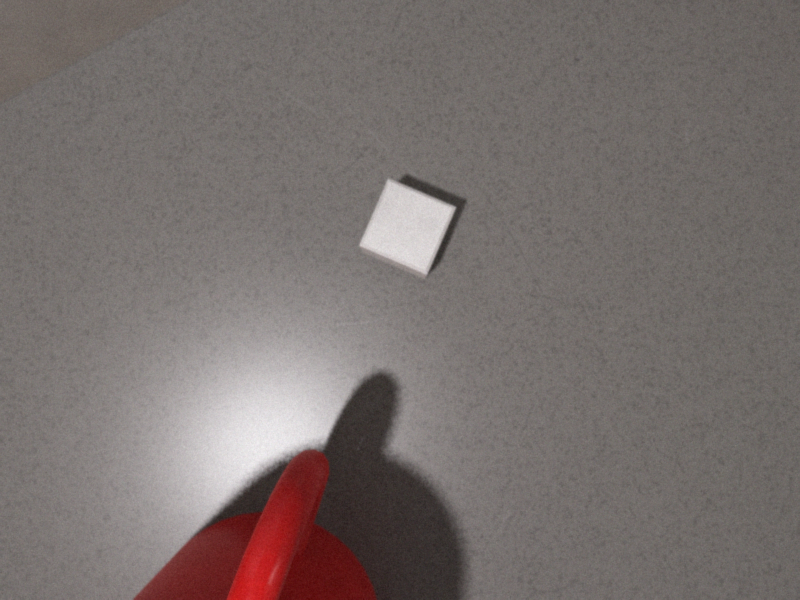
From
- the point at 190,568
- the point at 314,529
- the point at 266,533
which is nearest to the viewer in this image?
the point at 266,533

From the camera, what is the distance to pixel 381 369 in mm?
216

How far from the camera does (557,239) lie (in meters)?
0.217

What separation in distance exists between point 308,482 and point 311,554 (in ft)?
0.199

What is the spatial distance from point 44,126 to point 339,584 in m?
0.184

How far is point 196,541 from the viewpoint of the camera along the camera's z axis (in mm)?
200

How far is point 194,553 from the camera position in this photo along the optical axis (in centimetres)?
18.4

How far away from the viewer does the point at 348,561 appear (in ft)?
0.671

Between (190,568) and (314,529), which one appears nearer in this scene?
(190,568)

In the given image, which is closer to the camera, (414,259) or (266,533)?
(266,533)

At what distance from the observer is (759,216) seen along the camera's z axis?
21.8 cm

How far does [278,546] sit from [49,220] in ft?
0.512

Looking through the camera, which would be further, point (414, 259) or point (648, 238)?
point (648, 238)

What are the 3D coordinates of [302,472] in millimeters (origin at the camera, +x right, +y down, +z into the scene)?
(-23, 40, 144)

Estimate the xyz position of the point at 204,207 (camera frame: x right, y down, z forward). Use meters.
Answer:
(-0.069, -0.033, 0.218)

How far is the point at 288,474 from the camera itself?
0.143 metres

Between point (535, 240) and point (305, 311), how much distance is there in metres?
0.084

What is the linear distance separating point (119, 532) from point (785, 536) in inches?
9.08

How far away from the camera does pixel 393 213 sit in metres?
0.194

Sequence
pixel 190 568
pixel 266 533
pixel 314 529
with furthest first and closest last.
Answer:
pixel 314 529
pixel 190 568
pixel 266 533

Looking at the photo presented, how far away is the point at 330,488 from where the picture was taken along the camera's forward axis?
0.705 feet

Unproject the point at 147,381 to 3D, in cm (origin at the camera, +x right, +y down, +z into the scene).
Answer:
(-8.8, 2.8, 21.6)
